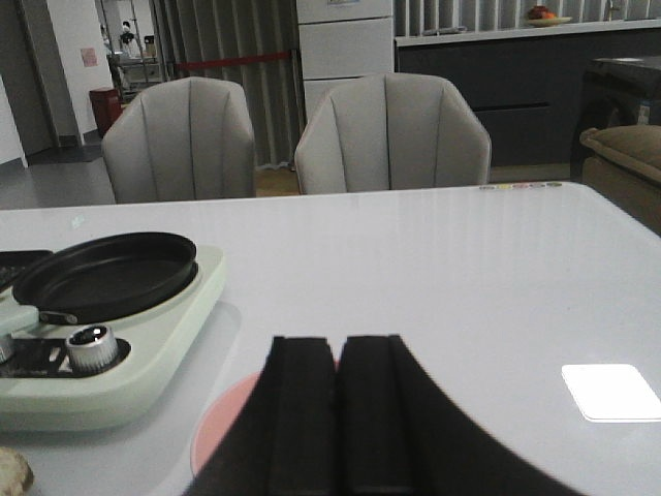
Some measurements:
The distance between the lens and point column 329, row 217 is 819 millimeters.
When point column 561, row 471 and point column 318, row 252 are compared by distance to the camera, the closer is point column 561, row 471.
The direct distance between point column 561, row 471 and point column 329, row 217 works out to 535 millimeters.
The direct distance between point column 86, row 460 and point column 206, row 103 works out to 1395 millimeters.
Seen from the camera, point column 206, row 103 lies at a depth of 1627 millimeters.
From point column 59, row 425 to point column 318, row 252 it is 391 millimeters.
